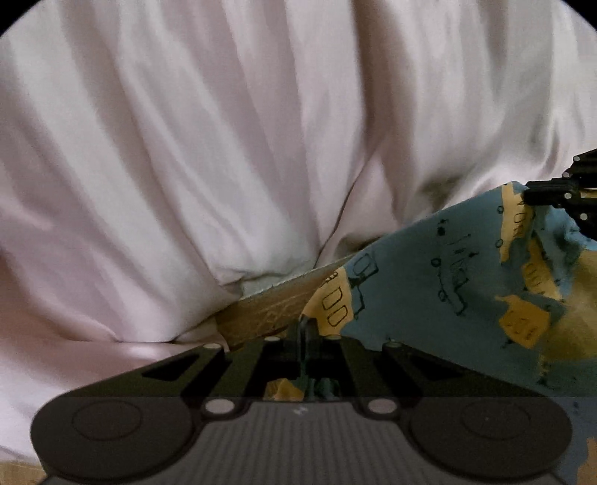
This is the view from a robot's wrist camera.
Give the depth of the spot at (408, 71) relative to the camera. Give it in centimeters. 19.3
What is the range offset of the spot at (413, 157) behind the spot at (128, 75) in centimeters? 10.8
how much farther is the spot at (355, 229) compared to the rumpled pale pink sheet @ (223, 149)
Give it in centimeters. 8.2
